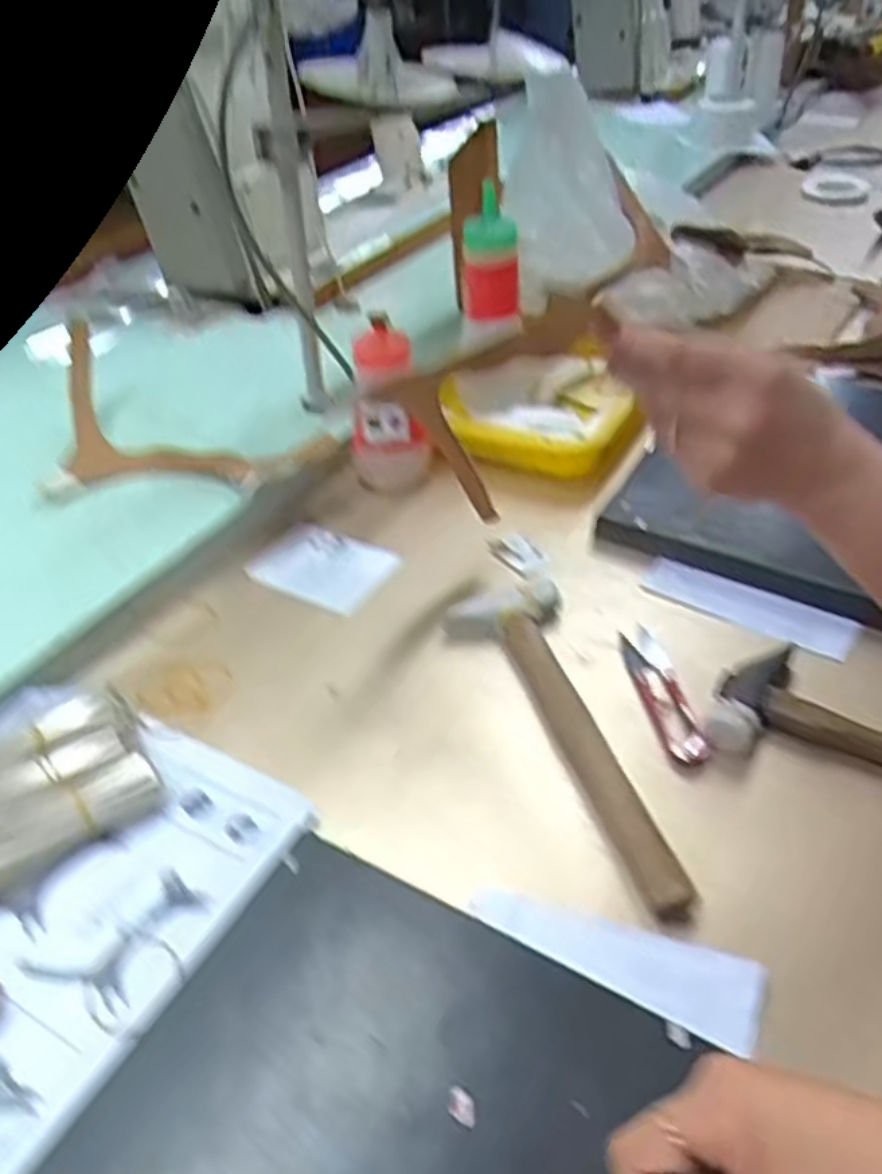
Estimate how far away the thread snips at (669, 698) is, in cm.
57.2
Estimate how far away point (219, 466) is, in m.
0.688
